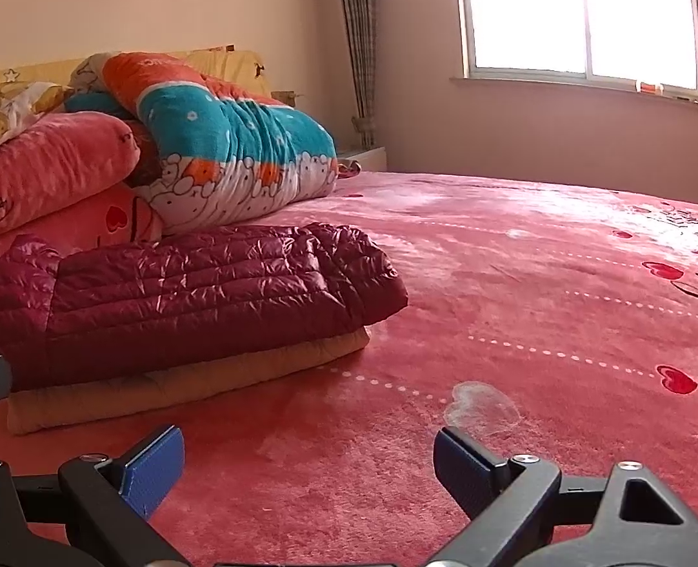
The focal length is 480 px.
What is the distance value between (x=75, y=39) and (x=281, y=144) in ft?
2.62

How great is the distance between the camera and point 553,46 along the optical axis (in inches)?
82.37

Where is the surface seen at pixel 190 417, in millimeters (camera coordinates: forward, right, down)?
(478, -168, 141)

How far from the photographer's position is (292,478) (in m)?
0.39

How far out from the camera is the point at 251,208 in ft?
3.73

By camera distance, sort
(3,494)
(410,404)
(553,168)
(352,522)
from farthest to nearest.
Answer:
(553,168) → (410,404) → (352,522) → (3,494)

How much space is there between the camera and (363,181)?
159.0cm

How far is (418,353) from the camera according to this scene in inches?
22.68

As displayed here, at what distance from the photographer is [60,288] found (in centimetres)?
48.5

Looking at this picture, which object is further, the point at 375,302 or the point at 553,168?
the point at 553,168

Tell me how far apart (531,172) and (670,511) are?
249.5 centimetres

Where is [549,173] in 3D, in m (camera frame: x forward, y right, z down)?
(2.279, 1.023, -0.579)

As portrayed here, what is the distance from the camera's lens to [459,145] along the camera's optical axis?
2.42 meters

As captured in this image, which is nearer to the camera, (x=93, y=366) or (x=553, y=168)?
(x=93, y=366)

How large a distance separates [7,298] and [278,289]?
30.7cm

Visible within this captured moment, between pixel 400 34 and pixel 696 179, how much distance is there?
1.70 m

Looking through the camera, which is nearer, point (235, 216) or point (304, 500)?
point (304, 500)

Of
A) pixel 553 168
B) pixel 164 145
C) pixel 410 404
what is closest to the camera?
pixel 410 404

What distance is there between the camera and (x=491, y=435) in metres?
0.43

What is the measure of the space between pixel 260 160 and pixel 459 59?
1622 millimetres

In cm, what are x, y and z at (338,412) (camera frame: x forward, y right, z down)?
(48.0, -1.1, 13.2)

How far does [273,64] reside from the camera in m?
2.06

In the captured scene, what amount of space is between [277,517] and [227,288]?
255 millimetres
